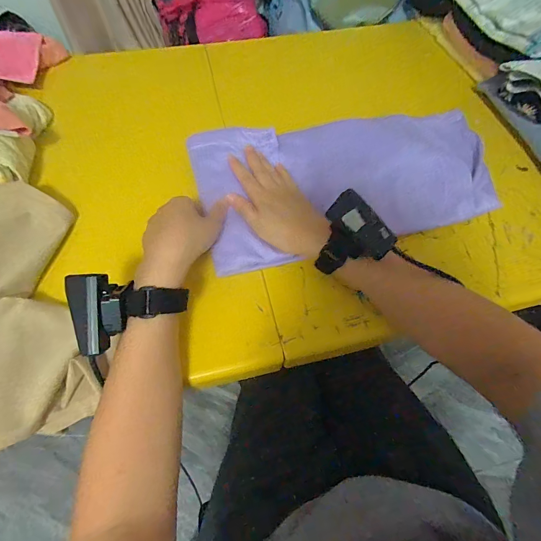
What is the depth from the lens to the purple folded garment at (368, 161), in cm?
42.3
